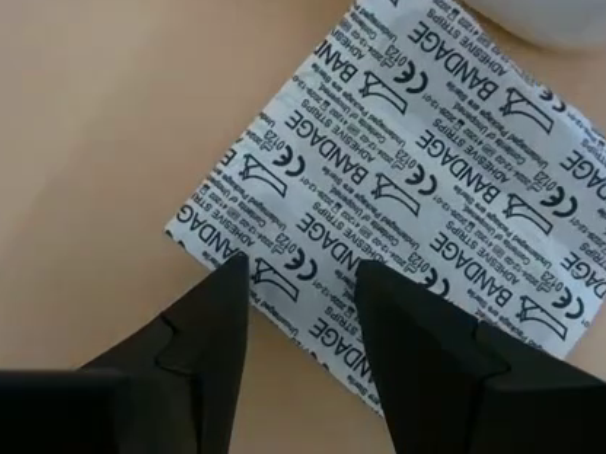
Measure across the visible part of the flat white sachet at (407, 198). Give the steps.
Real size ≈ 8.5 cm
Endpoints: (280, 90), (576, 342)
Size in pixels = √((576 − 280)² + (342 − 90)²) = 389 px
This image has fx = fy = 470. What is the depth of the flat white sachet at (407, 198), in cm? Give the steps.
Depth = focal length × real size / size in pixels = 470 × 8.5 / 389 = 10.3 cm
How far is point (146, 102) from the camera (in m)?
0.103
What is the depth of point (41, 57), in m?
0.104
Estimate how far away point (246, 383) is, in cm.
10.2
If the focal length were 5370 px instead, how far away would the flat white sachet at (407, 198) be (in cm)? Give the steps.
Depth = focal length × real size / size in pixels = 5370 × 8.5 / 389 = 117.3 cm
